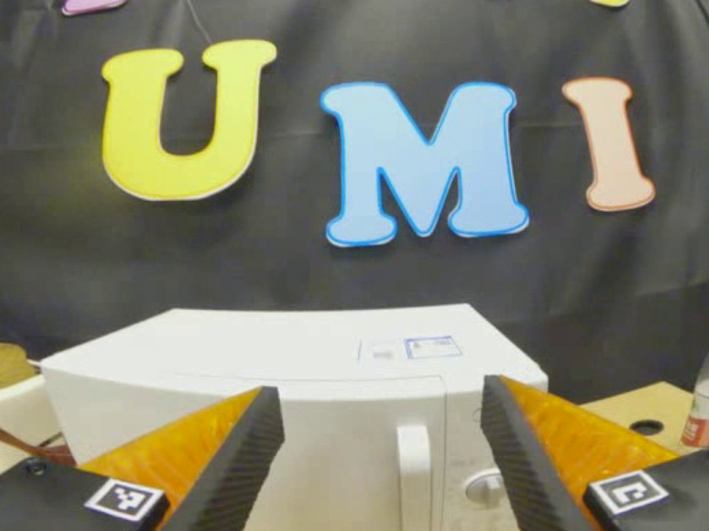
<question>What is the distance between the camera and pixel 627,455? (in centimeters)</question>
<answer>9.0 centimeters or so.</answer>
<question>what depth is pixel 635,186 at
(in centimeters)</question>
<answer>Roughly 74.5 centimeters from the viewpoint.</answer>
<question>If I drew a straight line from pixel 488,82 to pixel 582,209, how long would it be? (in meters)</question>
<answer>Estimated: 0.335 meters.</answer>
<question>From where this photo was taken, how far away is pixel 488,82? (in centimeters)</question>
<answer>That's 73.8 centimeters.</answer>
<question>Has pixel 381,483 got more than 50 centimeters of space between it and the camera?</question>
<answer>No.</answer>
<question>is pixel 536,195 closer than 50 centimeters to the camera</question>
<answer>No.</answer>
